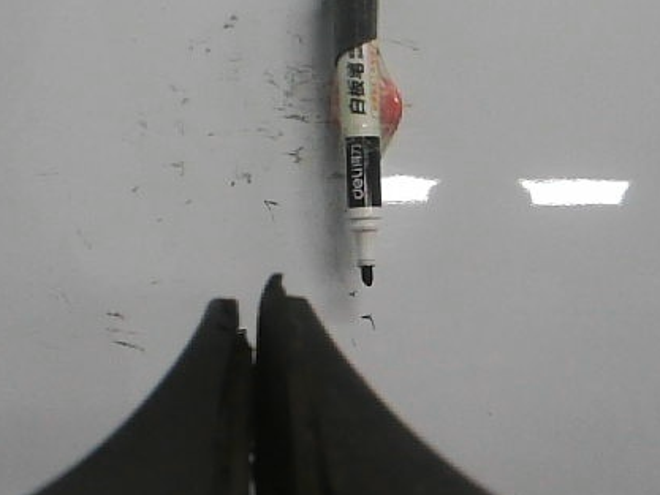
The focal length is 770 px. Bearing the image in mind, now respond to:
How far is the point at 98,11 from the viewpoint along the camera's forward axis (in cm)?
32.5

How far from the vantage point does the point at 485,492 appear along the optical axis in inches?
2.93

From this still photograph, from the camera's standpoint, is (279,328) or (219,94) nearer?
(279,328)

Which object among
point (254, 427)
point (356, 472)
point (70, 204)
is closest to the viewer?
point (356, 472)

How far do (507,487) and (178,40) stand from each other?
23.0 centimetres

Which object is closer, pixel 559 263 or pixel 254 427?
pixel 254 427

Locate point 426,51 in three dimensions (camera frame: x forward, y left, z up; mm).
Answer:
(331, -41, 84)

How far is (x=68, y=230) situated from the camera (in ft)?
1.066

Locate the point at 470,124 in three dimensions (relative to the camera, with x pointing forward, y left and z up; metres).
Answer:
(0.331, -0.059, 0.052)

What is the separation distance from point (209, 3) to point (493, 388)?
0.659 feet

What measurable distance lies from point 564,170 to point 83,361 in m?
0.217

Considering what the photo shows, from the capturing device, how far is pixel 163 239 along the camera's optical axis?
32.6 centimetres

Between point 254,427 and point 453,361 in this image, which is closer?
point 254,427

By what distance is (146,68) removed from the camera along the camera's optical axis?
326 mm

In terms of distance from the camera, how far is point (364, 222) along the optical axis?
30.8 centimetres

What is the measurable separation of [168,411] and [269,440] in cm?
2.4

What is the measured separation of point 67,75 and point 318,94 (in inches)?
4.32

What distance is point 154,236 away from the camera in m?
0.326

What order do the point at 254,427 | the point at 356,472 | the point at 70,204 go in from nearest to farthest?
1. the point at 356,472
2. the point at 254,427
3. the point at 70,204

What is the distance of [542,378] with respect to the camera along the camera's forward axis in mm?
333

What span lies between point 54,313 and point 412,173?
0.534 ft

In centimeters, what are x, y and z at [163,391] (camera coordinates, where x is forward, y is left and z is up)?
(9.4, 2.0, -1.7)

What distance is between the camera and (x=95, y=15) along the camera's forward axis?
325 mm
